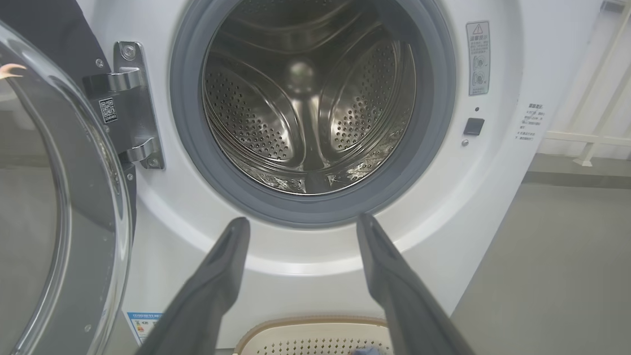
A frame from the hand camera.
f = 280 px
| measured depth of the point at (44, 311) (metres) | 0.184 |
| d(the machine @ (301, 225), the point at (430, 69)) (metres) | 0.251 |
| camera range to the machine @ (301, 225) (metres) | 0.390 |
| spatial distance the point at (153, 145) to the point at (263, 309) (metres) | 0.299 |
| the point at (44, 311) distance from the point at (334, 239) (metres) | 0.317 |
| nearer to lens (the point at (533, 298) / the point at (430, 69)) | point at (430, 69) |
